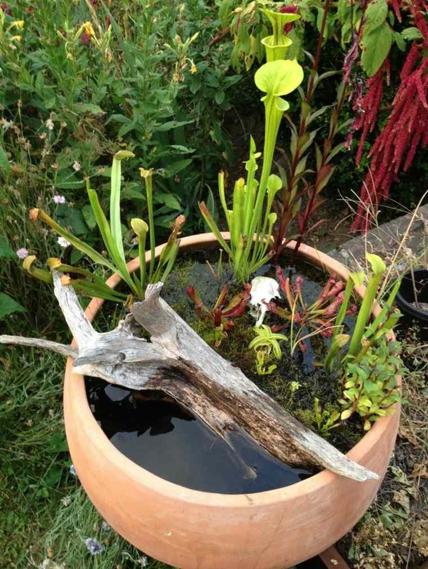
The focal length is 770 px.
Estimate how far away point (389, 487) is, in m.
1.517
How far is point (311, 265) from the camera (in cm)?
149.8
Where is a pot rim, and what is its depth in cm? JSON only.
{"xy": [211, 496], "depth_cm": 109.5}
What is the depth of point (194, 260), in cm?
150.9
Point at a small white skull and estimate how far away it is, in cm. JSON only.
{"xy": [262, 294], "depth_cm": 135.3}
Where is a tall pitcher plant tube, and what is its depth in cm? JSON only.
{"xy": [252, 191], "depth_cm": 130.0}
